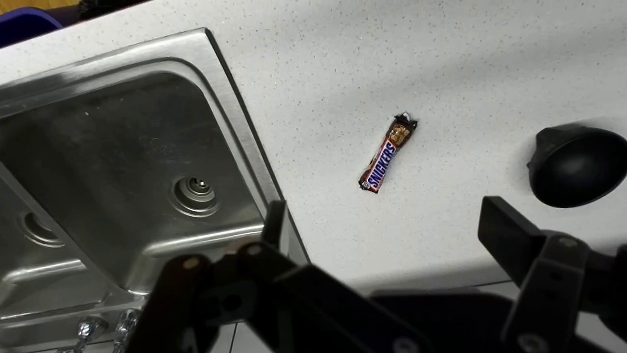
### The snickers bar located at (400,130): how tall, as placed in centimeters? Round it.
3 centimetres

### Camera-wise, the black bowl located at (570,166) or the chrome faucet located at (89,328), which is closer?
The black bowl

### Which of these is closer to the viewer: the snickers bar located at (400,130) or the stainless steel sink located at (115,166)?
The snickers bar

